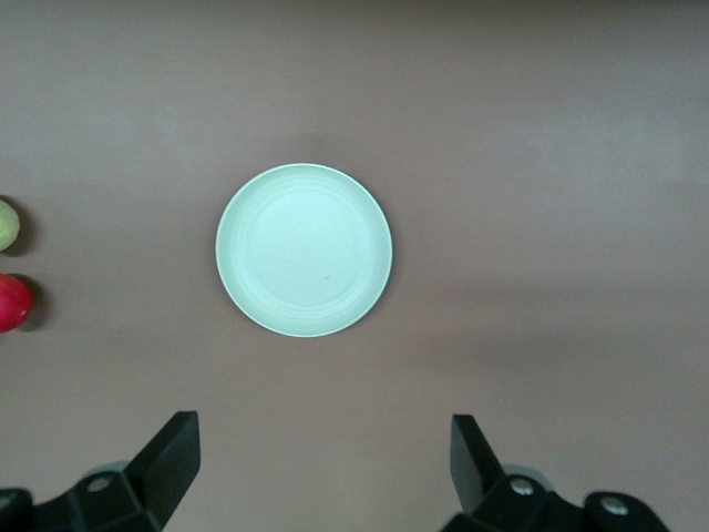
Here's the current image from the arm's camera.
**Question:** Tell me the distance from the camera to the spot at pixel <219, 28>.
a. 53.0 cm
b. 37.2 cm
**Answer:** a

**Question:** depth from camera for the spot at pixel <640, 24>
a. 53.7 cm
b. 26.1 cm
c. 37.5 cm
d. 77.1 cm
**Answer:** a

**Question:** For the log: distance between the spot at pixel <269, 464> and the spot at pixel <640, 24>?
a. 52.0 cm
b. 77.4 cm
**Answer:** b

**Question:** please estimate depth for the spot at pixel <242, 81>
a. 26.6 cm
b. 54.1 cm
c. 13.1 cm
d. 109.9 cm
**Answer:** b

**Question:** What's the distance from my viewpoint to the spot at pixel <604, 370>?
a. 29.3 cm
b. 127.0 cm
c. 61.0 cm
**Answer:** c

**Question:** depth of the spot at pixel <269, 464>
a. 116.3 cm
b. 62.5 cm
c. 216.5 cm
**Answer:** b

